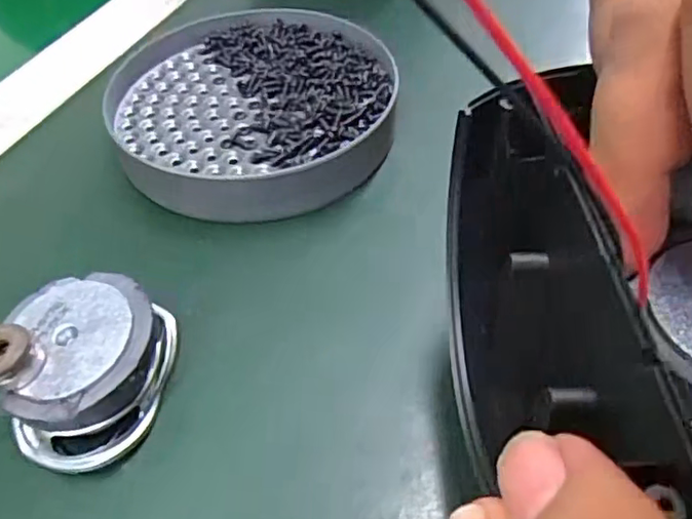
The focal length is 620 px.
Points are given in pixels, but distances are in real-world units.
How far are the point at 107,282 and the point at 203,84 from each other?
0.397 ft

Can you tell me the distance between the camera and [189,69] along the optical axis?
26.6cm

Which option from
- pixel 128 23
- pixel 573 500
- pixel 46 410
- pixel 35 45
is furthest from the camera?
pixel 35 45

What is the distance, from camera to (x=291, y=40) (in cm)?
26.9

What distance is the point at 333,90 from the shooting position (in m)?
0.244

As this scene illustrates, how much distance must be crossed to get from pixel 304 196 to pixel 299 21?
0.339ft

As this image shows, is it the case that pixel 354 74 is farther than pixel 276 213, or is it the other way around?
pixel 354 74

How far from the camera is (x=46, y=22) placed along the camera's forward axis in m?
0.450

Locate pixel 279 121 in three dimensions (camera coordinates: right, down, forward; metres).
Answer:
(-0.025, -0.053, 0.235)

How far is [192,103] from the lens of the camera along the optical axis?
0.249 meters

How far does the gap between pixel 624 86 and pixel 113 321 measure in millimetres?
129

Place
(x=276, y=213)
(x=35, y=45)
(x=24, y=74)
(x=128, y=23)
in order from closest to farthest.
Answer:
1. (x=276, y=213)
2. (x=24, y=74)
3. (x=128, y=23)
4. (x=35, y=45)

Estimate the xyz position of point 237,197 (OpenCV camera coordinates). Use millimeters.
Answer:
(-37, -21, 209)

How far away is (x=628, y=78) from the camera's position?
0.401 feet

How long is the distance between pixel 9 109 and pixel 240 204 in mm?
135

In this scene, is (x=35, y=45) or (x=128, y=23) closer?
(x=128, y=23)

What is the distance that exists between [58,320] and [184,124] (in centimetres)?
10.6

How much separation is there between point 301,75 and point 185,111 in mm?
49

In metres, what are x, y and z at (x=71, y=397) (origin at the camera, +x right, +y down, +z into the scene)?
(-0.067, 0.034, 0.148)

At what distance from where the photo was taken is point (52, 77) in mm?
285

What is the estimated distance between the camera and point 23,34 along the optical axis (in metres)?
0.455

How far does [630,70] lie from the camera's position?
0.121 metres

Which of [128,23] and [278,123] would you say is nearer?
[278,123]
